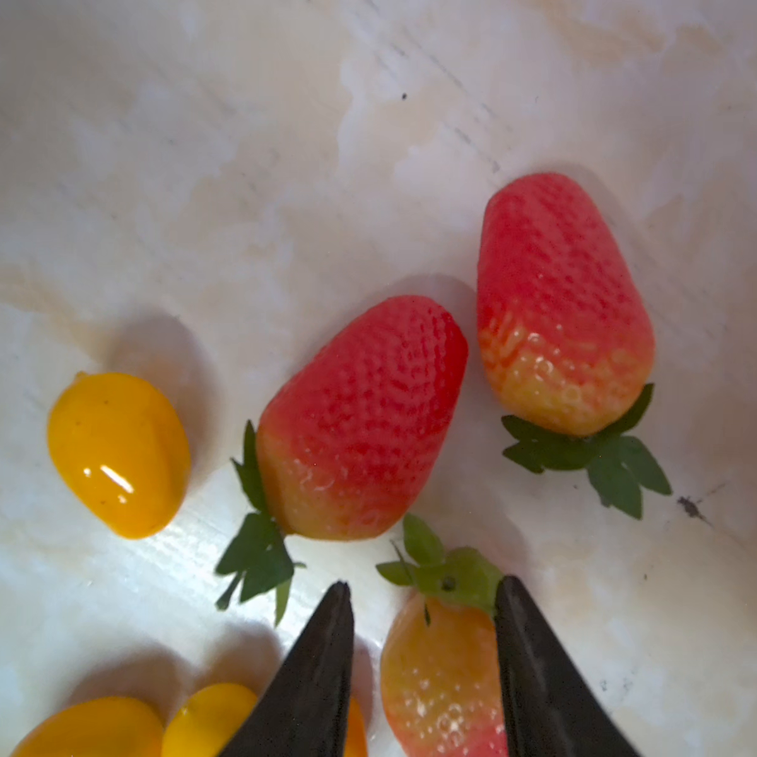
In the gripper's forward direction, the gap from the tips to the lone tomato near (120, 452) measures 14 mm.
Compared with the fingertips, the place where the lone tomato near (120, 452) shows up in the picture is higher.
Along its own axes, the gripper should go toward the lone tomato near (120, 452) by 70 mm to the left and 29 mm up.
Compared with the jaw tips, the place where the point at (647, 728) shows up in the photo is lower.
